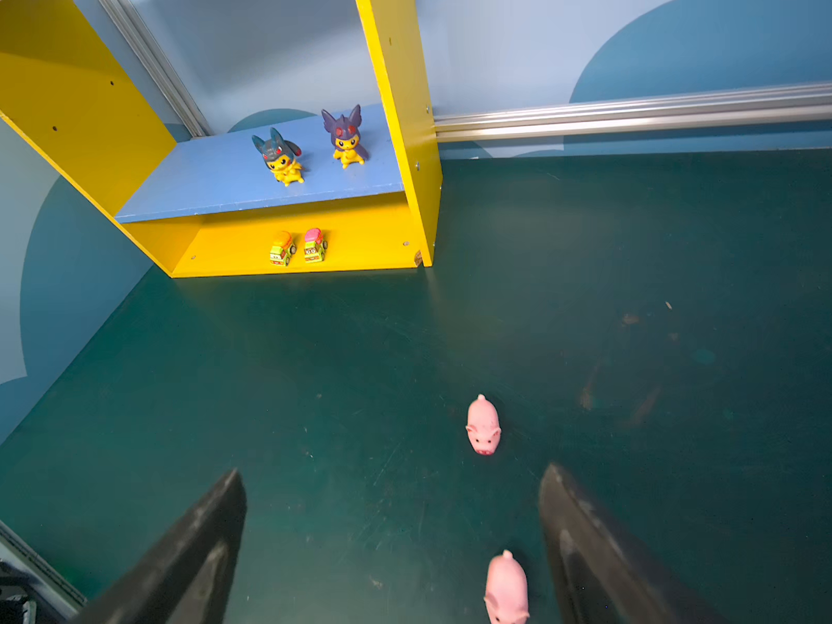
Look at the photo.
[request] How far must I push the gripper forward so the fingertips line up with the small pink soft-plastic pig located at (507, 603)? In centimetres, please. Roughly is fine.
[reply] about 8 centimetres
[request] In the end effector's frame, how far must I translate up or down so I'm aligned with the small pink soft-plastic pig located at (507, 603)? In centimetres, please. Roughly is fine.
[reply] down by 24 centimetres
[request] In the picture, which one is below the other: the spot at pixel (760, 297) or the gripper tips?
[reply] the gripper tips
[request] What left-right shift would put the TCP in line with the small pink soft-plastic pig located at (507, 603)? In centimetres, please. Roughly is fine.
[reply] right by 10 centimetres
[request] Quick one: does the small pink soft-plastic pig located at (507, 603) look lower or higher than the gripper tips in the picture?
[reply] lower
